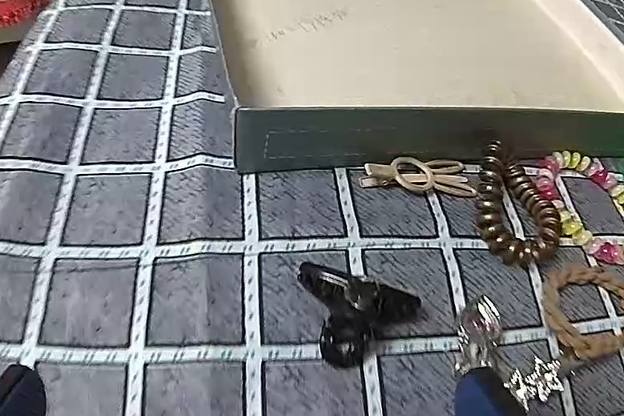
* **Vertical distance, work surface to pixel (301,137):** 2 centimeters
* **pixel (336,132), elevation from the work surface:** 2 centimeters
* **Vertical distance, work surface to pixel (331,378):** 0 centimeters
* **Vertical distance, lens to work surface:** 16 centimeters
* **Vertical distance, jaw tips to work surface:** 3 centimeters
